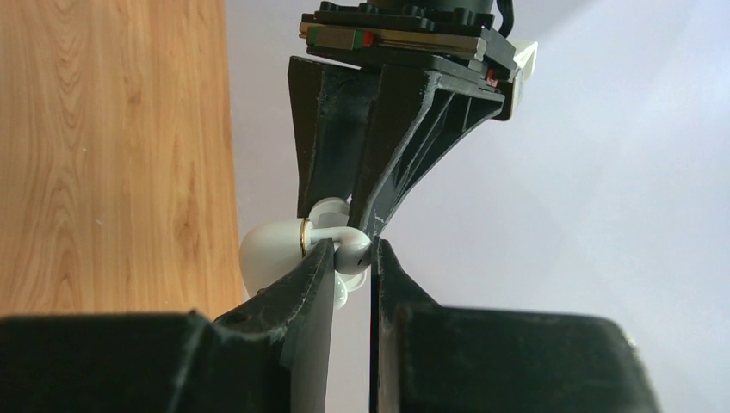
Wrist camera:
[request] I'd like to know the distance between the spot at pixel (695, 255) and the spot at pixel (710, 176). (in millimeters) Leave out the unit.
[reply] 129
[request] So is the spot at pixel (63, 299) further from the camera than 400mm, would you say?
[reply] No.
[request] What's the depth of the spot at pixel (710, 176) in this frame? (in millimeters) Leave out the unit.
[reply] 583
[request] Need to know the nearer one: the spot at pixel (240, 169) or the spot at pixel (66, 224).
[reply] spot at pixel (66, 224)
